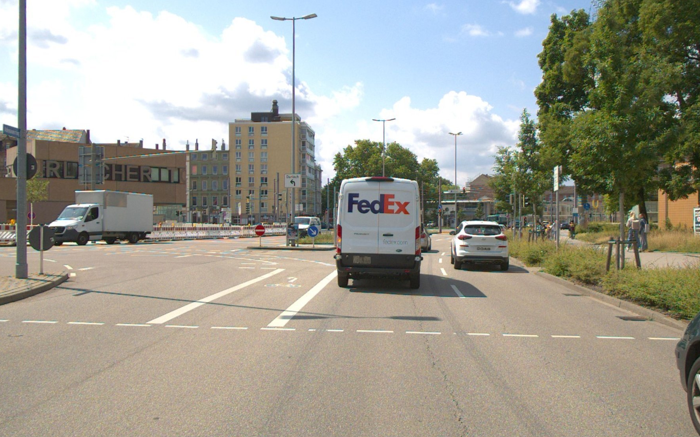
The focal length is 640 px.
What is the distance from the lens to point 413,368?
22.4ft

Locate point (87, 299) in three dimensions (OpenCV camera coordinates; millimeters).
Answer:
(-5019, 1467, 12302)

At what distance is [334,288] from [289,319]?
4.91 m

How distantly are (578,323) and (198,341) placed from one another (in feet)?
19.5

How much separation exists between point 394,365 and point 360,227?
7.35 meters

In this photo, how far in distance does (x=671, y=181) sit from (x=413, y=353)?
3227 centimetres

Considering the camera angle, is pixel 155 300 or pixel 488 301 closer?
pixel 155 300

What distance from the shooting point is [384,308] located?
1163cm

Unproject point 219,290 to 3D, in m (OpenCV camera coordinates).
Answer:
(-2.87, 1.51, 14.12)

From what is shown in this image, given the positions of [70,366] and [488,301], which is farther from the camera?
[488,301]

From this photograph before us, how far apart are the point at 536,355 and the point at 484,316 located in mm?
3166

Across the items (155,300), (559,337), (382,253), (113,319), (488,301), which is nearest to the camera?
(559,337)

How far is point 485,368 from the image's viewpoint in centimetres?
677

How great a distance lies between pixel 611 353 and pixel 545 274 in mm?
12124

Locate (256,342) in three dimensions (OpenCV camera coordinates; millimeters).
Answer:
(-1209, 1542, 8307)

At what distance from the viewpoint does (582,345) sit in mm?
8302

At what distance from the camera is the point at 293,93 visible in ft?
115

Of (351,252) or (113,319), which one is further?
(351,252)

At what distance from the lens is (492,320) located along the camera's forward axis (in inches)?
412

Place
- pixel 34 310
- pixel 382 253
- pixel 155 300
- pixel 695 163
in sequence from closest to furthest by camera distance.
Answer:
pixel 34 310 → pixel 155 300 → pixel 382 253 → pixel 695 163

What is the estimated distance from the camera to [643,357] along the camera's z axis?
7.50 meters

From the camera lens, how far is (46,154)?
171 feet

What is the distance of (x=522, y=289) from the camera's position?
15.5 meters
